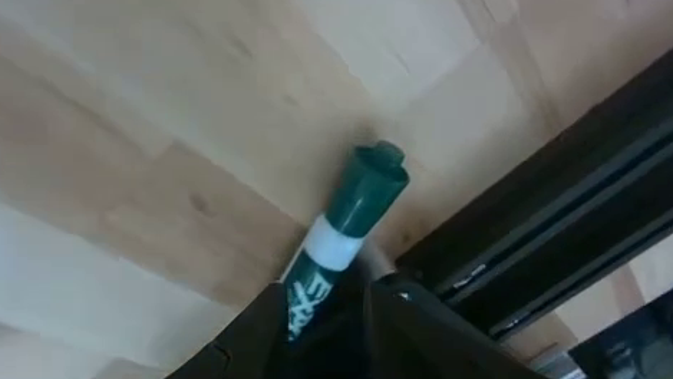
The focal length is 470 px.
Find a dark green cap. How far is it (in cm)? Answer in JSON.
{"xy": [373, 181], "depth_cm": 13.2}
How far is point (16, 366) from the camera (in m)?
0.17
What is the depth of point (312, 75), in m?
0.12
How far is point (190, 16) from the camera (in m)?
0.10
